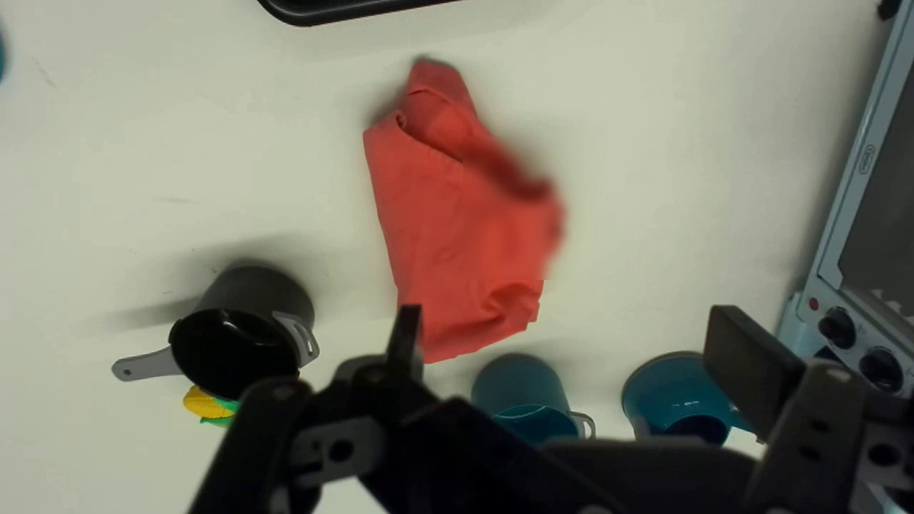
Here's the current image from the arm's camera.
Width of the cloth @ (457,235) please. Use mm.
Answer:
151 millimetres
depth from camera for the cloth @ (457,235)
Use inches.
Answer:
16.8 inches
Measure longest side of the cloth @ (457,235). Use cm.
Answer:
24.4 centimetres
